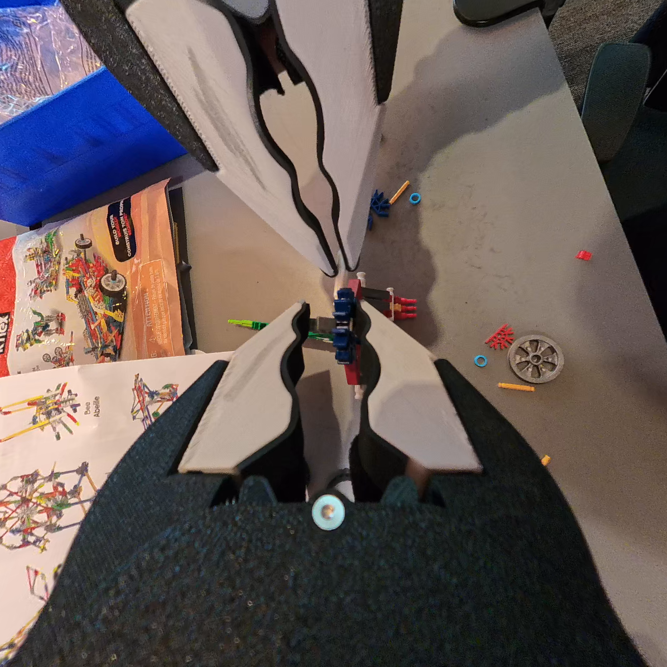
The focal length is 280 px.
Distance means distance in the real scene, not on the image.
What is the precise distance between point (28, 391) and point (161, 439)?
118 mm

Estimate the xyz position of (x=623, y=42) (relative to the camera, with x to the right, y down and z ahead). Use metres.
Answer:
(0.552, -0.553, 0.533)

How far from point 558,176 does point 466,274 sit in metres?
0.109

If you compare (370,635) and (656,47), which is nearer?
(370,635)

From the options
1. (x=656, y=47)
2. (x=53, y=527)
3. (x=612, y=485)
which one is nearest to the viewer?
(x=53, y=527)

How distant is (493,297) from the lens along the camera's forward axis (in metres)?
0.239

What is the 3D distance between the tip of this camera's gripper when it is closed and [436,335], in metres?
0.132

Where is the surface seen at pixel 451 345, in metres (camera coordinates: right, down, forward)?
(0.102, 0.010, 0.243)

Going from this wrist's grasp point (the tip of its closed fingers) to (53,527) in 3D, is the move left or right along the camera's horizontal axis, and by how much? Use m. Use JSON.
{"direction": "left", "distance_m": 0.122}

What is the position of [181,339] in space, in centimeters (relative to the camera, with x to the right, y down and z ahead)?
(-14.9, 0.6, 27.5)

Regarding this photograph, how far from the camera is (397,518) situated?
0.165 ft

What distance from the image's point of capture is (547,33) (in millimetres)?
247

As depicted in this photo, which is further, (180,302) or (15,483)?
(180,302)

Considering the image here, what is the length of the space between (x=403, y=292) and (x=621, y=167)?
723 mm

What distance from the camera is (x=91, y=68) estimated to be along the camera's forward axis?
28.7cm

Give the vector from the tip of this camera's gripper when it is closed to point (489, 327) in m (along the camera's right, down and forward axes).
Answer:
(0.132, 0.010, 0.086)

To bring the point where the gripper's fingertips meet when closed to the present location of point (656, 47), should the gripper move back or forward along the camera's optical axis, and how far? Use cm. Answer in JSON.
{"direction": "forward", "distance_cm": 39.1}

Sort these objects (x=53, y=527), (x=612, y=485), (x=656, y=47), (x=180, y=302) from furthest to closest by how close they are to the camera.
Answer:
1. (x=656, y=47)
2. (x=180, y=302)
3. (x=612, y=485)
4. (x=53, y=527)

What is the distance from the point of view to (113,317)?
1.004 ft

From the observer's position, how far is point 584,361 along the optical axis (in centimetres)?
22.1

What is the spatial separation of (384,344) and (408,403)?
2.8cm

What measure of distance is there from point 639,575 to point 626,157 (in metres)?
0.793

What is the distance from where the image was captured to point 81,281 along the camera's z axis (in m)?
0.320

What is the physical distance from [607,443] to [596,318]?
9.6 centimetres

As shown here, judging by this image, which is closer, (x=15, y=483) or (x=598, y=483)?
(x=15, y=483)

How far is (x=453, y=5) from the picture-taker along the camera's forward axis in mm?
265

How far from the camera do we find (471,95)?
0.840ft
